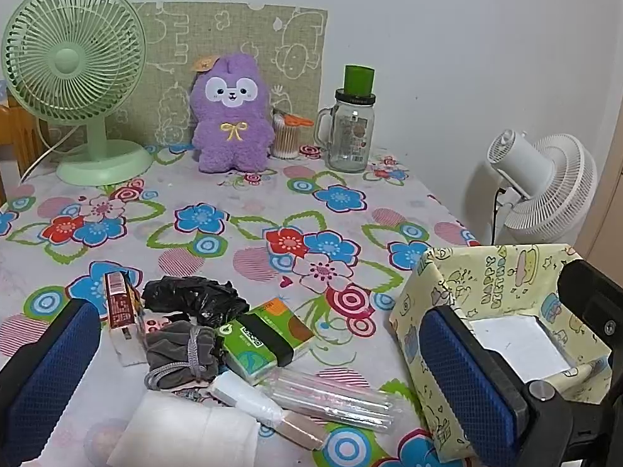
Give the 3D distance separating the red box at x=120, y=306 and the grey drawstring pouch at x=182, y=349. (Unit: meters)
Somewhere around 0.063 meters.

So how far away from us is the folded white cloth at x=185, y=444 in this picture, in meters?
I'd estimate 0.214 meters.

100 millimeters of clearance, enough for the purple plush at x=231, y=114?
nope

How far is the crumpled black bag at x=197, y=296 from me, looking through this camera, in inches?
13.1 inches from the camera.

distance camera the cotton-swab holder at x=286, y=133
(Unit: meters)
The cotton-swab holder at x=286, y=133 sits about 0.699 meters away.

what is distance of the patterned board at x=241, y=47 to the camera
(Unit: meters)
Depth: 0.701 meters.

